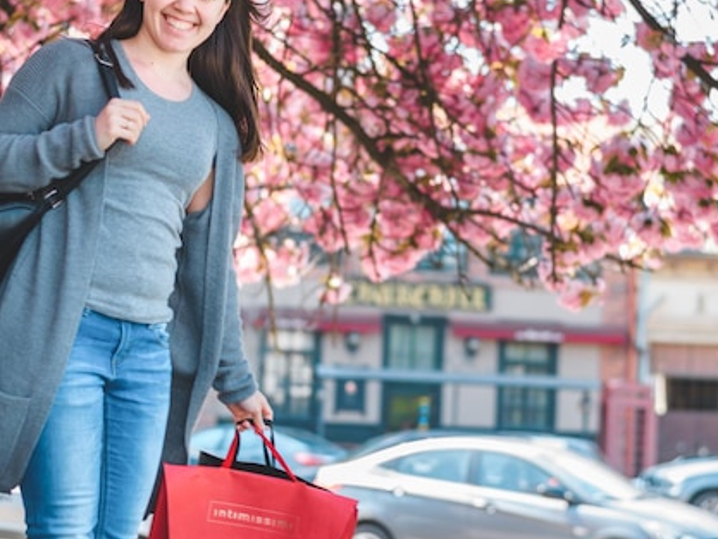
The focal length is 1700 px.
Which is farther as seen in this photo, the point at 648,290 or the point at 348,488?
the point at 648,290

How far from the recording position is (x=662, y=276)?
34429mm

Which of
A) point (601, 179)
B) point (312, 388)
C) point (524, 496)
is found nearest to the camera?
point (601, 179)

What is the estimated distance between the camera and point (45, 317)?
3058 mm

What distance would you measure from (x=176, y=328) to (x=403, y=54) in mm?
4798

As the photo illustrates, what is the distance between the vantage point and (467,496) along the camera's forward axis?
1370cm

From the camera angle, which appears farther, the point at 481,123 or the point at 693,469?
the point at 693,469

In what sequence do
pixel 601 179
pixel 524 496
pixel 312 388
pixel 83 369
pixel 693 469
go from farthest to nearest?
pixel 312 388 → pixel 693 469 → pixel 524 496 → pixel 601 179 → pixel 83 369

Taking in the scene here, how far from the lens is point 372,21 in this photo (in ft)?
25.7

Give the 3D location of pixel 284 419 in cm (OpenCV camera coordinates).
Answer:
(-148, 299, 3398)

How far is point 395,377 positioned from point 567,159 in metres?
26.0

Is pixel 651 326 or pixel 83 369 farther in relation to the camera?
pixel 651 326

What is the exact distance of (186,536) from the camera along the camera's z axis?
3.18 metres

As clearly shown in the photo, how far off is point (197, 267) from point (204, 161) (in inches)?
9.4

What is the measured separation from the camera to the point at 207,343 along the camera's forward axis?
343 cm

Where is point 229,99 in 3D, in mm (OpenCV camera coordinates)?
(-262, -346, 3448)

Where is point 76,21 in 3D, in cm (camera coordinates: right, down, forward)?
(-132, -116, 795)

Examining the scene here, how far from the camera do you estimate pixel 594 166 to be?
291 inches

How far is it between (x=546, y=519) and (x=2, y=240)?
10.7 m

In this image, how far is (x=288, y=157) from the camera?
8.42 metres

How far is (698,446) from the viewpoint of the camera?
3417 cm

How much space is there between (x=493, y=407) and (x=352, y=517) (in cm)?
3099

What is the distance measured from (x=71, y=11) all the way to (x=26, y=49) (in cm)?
29
